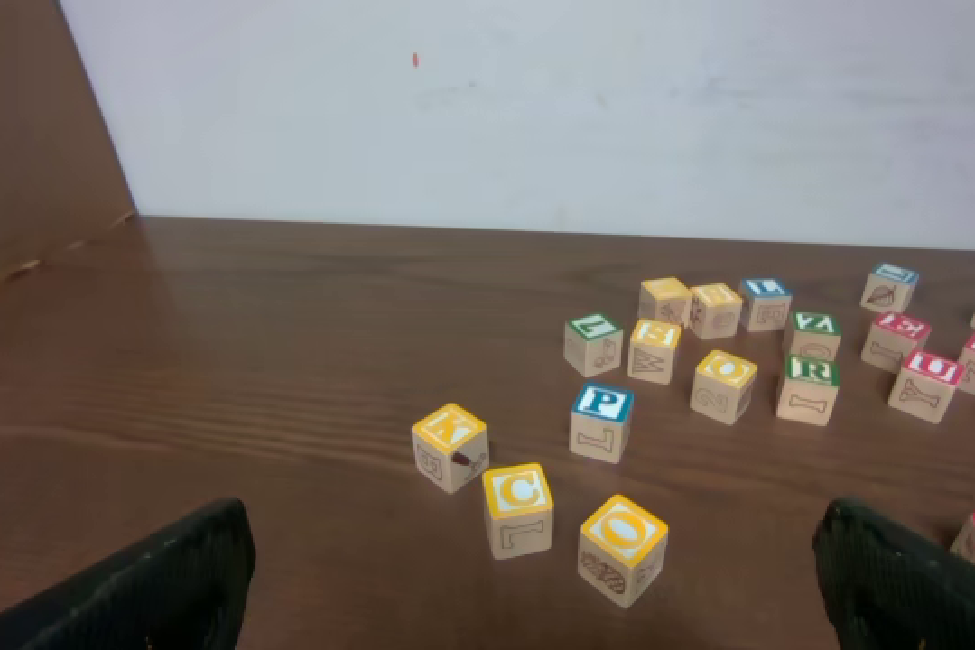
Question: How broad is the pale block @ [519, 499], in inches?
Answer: 1.3 inches

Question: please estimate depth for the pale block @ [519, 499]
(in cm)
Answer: 27.4 centimetres

